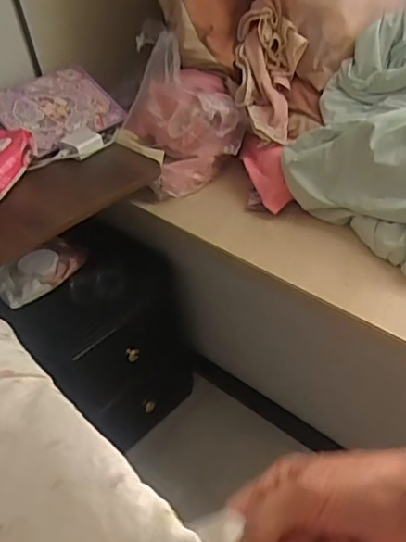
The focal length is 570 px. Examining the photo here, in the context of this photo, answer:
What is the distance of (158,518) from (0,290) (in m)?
0.851

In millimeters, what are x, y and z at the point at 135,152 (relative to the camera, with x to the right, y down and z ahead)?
(-117, -213, 1049)

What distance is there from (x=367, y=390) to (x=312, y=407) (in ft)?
0.675

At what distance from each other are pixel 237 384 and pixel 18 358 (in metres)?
0.610

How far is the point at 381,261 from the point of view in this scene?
0.906m

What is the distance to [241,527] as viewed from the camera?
0.351 m

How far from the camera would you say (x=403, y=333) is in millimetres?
783

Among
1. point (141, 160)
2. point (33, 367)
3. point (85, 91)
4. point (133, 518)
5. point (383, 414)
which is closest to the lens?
point (133, 518)

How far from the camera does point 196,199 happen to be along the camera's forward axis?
109.7cm

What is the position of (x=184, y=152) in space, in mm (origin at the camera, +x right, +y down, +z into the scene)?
(-31, -225, 1100)

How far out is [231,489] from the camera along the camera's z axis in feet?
3.973

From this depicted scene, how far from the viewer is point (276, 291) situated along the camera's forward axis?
93.6 centimetres

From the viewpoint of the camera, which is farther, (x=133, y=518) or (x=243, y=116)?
(x=243, y=116)

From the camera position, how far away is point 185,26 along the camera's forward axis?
1055 millimetres

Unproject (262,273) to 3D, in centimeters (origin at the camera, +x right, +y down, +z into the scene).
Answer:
(10.0, 0.4, 94.0)

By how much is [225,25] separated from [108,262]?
20.27 inches

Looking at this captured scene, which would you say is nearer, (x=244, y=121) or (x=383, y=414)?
(x=383, y=414)

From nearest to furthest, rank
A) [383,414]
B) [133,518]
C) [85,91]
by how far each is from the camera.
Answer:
[133,518] < [383,414] < [85,91]

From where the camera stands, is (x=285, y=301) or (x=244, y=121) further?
(x=244, y=121)

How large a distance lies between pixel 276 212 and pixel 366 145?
0.663 feet

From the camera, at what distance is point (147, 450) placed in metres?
1.229

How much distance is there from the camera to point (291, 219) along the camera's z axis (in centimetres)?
102.0

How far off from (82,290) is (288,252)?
1.400 feet
